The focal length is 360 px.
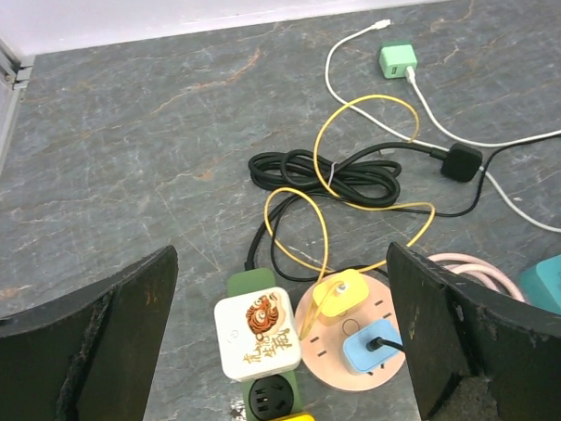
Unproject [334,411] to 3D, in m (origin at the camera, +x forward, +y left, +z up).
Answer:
(0.311, -0.046, -0.173)

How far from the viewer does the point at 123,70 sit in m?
0.530

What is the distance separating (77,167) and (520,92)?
0.572 meters

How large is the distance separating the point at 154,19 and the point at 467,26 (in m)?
0.469

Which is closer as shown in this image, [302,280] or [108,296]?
[108,296]

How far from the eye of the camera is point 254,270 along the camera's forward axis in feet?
1.131

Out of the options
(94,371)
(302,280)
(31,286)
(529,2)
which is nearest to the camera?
(94,371)

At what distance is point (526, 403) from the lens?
6.5cm

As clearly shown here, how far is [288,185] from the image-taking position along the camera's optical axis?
393 millimetres

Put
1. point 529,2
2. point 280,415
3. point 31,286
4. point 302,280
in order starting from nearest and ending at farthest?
1. point 280,415
2. point 302,280
3. point 31,286
4. point 529,2

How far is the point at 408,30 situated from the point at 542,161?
0.872 feet

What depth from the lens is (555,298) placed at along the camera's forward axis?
31.1cm

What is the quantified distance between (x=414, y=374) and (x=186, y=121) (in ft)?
1.411

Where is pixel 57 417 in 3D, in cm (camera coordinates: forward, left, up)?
(7.5, 4.6, -4.2)

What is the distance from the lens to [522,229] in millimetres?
374

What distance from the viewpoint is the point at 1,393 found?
2.36 inches

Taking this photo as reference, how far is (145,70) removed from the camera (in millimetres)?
527

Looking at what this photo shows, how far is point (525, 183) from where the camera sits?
1.307 ft

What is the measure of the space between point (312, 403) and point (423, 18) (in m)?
0.542

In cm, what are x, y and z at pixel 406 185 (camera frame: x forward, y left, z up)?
(40.7, -14.2, 2.8)

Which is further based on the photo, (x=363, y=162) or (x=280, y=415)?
(x=363, y=162)

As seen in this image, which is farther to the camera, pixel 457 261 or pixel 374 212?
pixel 374 212

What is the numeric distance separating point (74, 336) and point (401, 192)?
0.375 metres
